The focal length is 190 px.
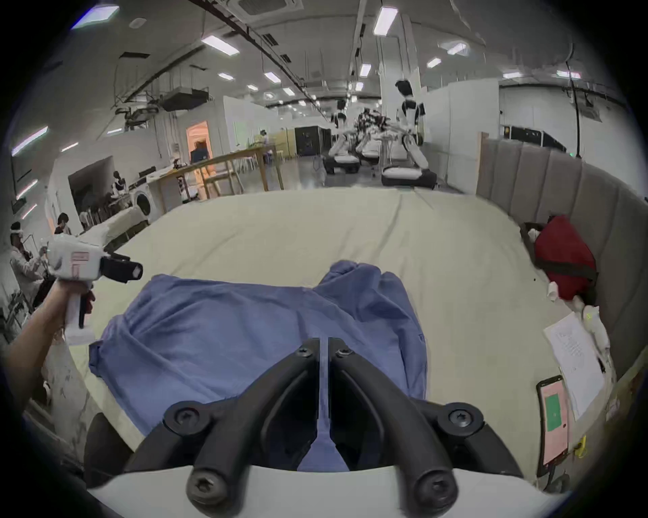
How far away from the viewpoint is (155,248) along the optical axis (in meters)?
0.577

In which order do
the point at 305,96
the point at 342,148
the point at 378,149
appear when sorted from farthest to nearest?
the point at 305,96 > the point at 378,149 > the point at 342,148

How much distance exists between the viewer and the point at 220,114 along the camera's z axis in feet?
15.631

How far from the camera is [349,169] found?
132.52 inches

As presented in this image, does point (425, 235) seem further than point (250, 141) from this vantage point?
No

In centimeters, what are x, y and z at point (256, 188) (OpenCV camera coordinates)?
(-131.4, -138.6, 340.5)

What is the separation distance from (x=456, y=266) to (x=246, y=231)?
594mm

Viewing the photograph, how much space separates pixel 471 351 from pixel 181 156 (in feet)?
29.298

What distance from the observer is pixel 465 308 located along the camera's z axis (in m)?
0.270

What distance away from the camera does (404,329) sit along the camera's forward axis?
237 mm

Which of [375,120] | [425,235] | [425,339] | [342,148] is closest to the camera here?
[425,339]

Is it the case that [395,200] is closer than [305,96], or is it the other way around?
[395,200]

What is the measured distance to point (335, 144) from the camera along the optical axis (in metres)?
3.225

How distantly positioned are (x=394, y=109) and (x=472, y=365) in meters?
5.956

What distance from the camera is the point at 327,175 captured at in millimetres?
3601

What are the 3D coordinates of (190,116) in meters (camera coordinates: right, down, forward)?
(-5.041, -5.423, 4.706)

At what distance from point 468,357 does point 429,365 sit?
65 millimetres

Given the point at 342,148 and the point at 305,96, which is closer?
the point at 342,148

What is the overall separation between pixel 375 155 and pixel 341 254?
4.541 meters

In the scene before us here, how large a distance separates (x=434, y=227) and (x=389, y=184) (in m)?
1.908

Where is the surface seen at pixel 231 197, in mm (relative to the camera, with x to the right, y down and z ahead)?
(-568, -381, 1044)

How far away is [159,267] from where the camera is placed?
450 millimetres

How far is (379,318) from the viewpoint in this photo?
0.263 metres
